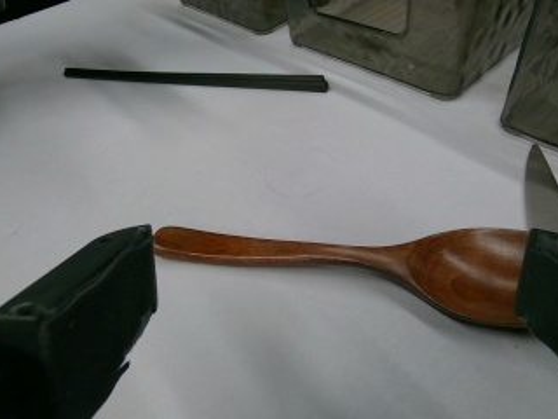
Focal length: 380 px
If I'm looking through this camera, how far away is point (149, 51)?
Approx. 13.7 in

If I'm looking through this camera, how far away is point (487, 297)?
Approx. 5.1 in

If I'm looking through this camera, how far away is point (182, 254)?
Approx. 7.0 in

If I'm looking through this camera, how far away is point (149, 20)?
Approx. 15.7 in

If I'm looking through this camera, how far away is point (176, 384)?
Approx. 5.6 in

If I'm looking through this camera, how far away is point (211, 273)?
Approx. 6.8 in

